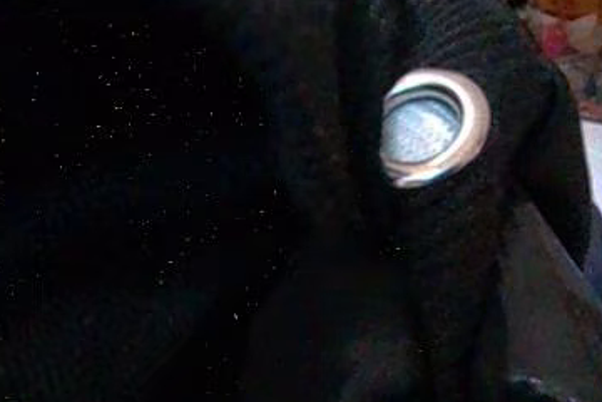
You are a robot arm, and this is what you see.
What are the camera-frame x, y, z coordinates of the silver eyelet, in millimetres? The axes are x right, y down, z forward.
[9, -3, 68]
